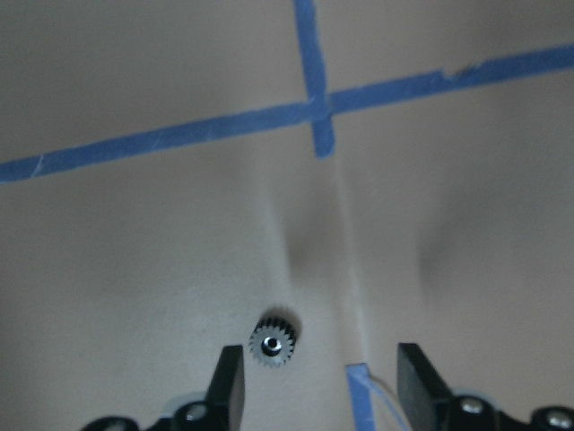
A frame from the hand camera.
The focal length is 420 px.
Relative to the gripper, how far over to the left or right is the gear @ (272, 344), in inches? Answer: 0.8 in left
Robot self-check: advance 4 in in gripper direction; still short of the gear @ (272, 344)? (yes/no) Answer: No
